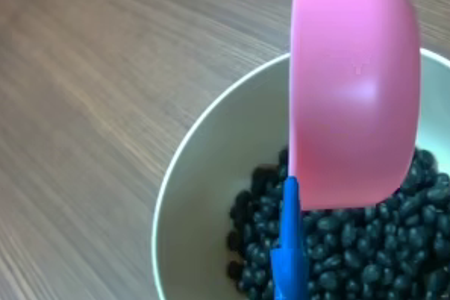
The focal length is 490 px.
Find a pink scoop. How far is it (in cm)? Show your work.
Location: (355, 41)
Edge pixels: (290, 86), (418, 90)
Size in the image = √((418 - 290)² + (90 - 86)²) = 128 px
True size ≈ 3.7 cm
Depth = focal length × true size / size in the image = 490 × 3.7 / 128 = 14.2 cm
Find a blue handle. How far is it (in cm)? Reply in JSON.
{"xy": [288, 256], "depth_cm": 9.5}
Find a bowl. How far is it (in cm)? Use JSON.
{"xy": [234, 141], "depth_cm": 26.7}
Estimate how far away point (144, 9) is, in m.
0.470
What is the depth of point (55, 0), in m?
0.537
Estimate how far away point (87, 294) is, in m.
0.377
